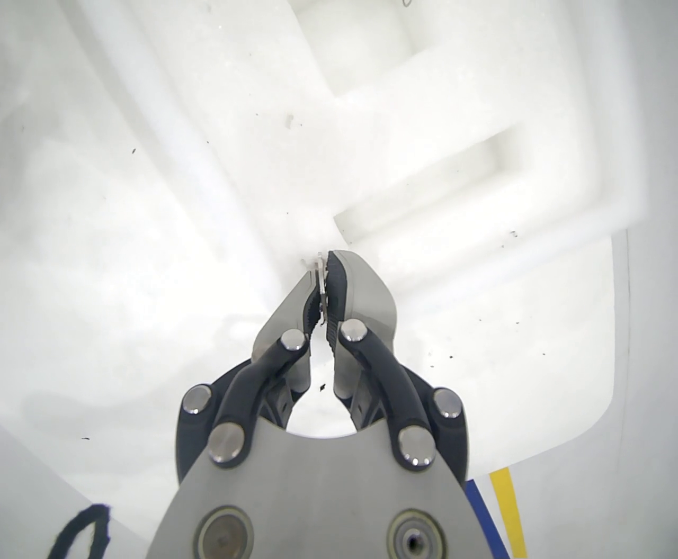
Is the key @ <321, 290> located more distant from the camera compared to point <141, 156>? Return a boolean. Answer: false
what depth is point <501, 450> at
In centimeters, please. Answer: 23.8 centimeters from the camera.
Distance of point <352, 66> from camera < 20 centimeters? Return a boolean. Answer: true
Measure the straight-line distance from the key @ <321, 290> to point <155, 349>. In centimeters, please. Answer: My estimate is 16.4 centimeters.
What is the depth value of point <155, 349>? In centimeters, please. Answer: The camera is 19.3 centimeters from point <155, 349>.
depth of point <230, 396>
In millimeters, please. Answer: I'd estimate 67 millimeters.
